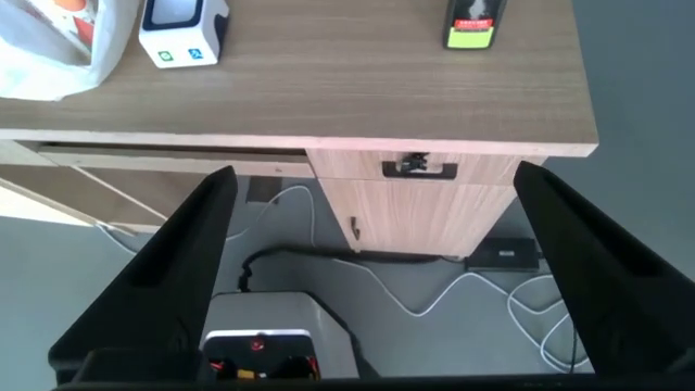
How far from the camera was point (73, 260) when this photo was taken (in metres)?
1.234

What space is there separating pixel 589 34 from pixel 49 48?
1.667 meters

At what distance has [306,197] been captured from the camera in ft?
3.940

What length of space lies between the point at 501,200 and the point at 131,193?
0.817m

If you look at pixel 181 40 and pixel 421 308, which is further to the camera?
pixel 421 308

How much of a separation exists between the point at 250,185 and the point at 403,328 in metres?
0.690

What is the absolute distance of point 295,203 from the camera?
3.927 feet

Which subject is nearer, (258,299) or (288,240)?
(258,299)

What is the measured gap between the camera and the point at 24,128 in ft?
1.680

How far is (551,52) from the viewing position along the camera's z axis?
0.457 metres

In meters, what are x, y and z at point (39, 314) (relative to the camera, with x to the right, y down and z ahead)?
(-1.015, 0.399, 1.167)

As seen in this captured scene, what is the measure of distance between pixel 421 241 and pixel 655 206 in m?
0.797

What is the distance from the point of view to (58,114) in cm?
51.6

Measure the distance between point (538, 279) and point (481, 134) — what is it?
793 millimetres

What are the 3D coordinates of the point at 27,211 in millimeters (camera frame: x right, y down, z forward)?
(-1094, 59, 1210)

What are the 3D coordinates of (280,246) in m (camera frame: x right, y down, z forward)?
(-0.210, 0.167, 1.145)

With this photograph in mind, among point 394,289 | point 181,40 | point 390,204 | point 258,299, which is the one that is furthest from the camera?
point 394,289

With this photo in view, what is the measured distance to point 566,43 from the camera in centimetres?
46.1

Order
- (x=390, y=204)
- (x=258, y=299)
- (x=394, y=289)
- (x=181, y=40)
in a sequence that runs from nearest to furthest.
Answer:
1. (x=181, y=40)
2. (x=390, y=204)
3. (x=258, y=299)
4. (x=394, y=289)

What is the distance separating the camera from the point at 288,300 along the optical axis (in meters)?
0.858

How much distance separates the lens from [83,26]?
1.645 ft

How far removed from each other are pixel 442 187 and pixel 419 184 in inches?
1.56

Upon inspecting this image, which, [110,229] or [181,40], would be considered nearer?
[181,40]
